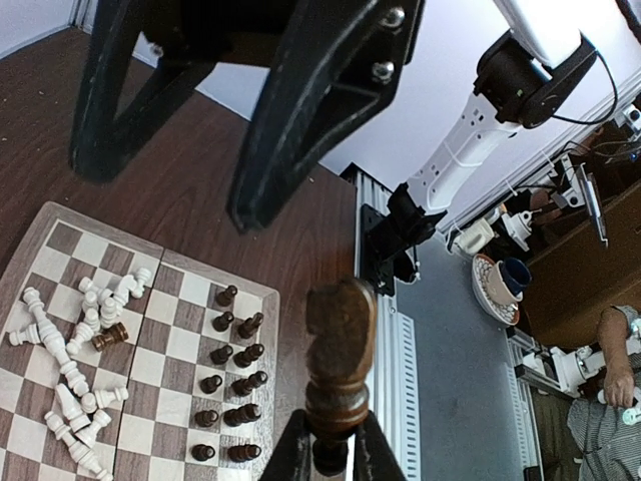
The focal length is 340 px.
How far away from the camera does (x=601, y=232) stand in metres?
0.573

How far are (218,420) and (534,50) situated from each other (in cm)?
45.4

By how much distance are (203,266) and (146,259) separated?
0.210 ft

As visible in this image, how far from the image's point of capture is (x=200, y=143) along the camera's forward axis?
0.486 meters

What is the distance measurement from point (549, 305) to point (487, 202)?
2176mm

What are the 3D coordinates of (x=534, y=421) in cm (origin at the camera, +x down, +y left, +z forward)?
(41.4, -49.6, 64.4)

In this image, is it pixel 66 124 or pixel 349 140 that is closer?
pixel 66 124

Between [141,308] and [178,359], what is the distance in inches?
2.32

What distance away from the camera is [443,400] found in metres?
0.492

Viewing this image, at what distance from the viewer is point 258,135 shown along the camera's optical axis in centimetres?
6.4

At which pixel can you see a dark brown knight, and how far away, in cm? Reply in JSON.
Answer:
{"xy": [341, 351], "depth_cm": 7.3}

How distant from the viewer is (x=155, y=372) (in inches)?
10.06

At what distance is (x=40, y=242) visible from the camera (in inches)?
9.44

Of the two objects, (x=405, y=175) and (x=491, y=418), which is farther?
(x=405, y=175)

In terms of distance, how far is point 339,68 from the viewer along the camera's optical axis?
0.066 meters

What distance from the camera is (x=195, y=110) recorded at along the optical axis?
0.524 meters

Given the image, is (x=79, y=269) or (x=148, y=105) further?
(x=79, y=269)

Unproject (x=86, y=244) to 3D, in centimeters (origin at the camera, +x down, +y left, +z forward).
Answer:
(-0.6, 23.8, 27.2)
